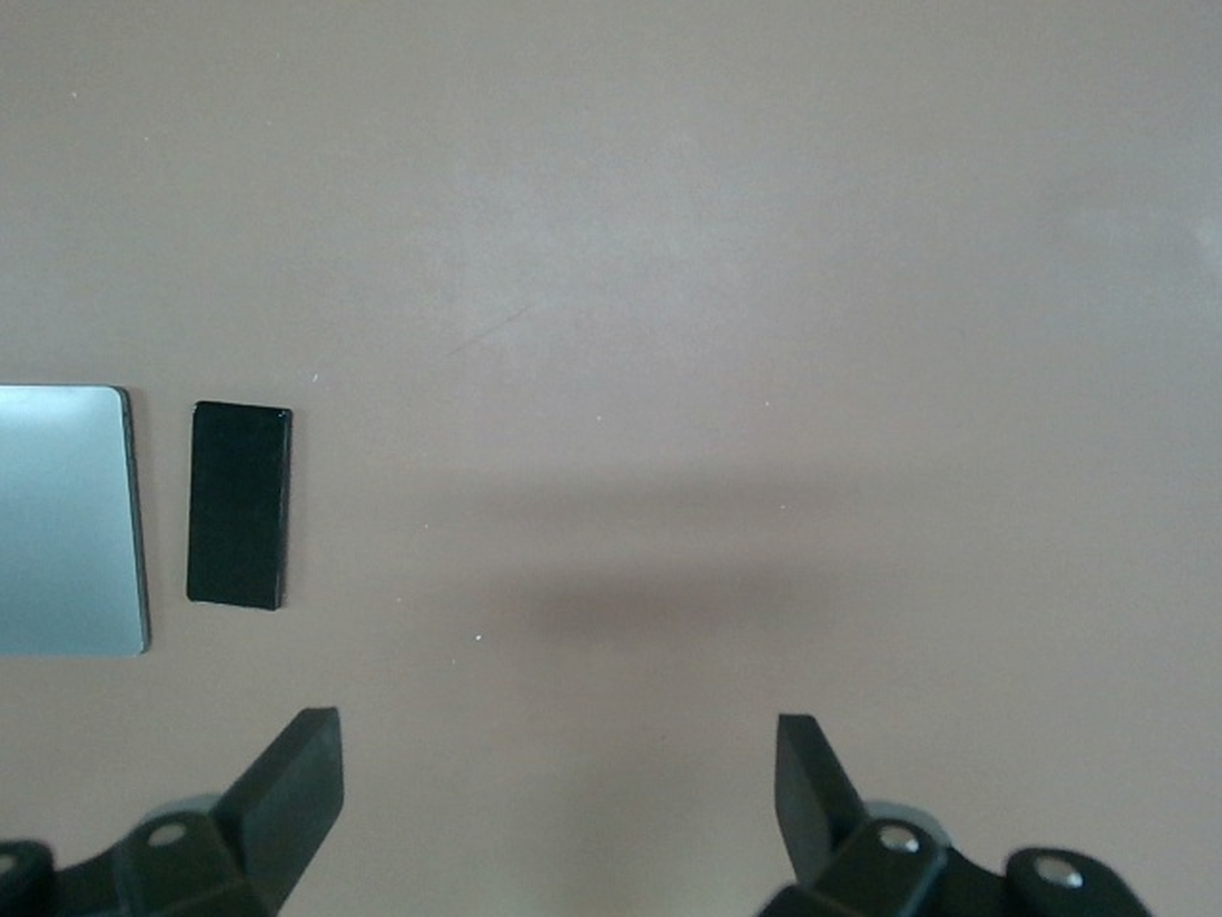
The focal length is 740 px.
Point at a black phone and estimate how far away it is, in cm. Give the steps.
Position in the image: (239, 440)
Endpoints: (235, 605), (243, 405)
Size in pixels = √((243 - 235)² + (605 - 405)²) = 200 px
Physical size ≈ 15.6 cm
Distance from the camera = focal length × physical size / size in pixels = 740 × 15.6 / 200 = 57.7 cm
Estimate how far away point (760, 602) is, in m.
0.58
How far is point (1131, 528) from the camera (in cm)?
57.1
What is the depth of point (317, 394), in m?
0.56
